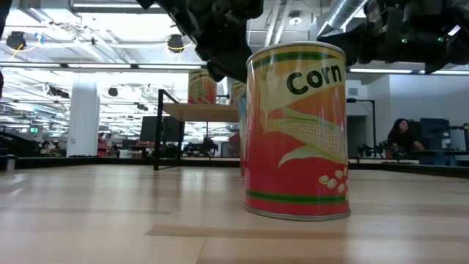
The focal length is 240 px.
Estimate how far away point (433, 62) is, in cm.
42.1
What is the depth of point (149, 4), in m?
0.340
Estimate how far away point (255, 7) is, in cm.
32.1
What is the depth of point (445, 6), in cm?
41.6
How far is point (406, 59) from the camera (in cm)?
42.9
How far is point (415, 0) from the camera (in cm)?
42.1
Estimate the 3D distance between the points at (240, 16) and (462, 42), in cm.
36.6
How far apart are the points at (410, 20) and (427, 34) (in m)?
0.051
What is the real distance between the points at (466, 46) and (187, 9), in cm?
44.9
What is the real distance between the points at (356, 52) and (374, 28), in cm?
4.5
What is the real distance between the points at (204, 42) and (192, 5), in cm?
10.0
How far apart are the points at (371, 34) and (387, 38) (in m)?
0.060
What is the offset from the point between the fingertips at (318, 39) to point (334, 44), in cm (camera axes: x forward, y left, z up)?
-1.3, -2.4, -1.4
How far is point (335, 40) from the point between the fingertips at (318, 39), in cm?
3.1
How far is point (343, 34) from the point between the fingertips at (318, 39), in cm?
4.2
